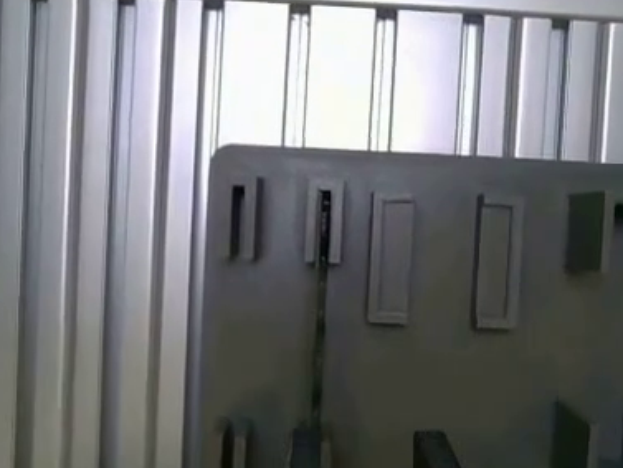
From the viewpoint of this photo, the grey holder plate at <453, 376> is 29.0 cm away.
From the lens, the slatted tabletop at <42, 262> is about 30.1 cm away.
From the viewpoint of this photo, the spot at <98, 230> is 30.1 cm away.
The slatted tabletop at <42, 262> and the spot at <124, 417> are 8.1 cm apart.
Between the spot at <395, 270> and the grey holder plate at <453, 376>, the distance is 5.6 cm.
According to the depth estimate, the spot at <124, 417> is 30.1 cm from the camera.
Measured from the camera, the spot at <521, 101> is 29.7 cm away.
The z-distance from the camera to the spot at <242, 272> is 29.2 cm.
